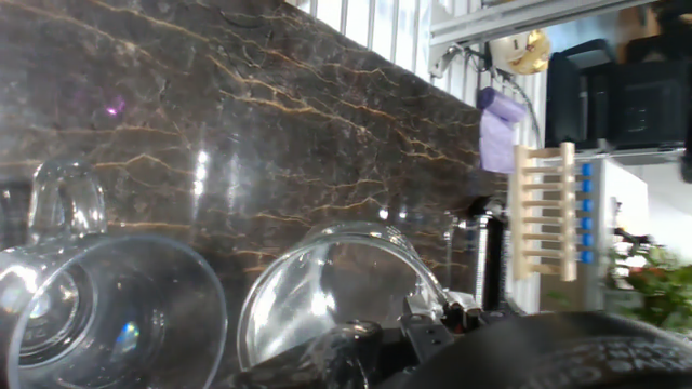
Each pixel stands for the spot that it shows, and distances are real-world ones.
The point at [650, 241] lies at a distance from the point at [654, 168] of about 136.6 cm.
Straight-line distance, the point at [344, 31] to the point at [185, 293]: 35.1 cm.
Between the point at [216, 345] and the point at [584, 303], the one more in the foreground is the point at [216, 345].
Measured from the camera, the point at [344, 31] is 51.5 cm away.
From the viewpoint of this photo, the point at [421, 220] is 62.5 cm away.
Relative to the camera, the point at [650, 241] sits at a depth of 202.9 cm.
Seen from the camera, the point at [185, 293] lies at a depth of 25.9 cm.
The estimated depth of the point at [654, 168] from the camera is 314.2 cm.
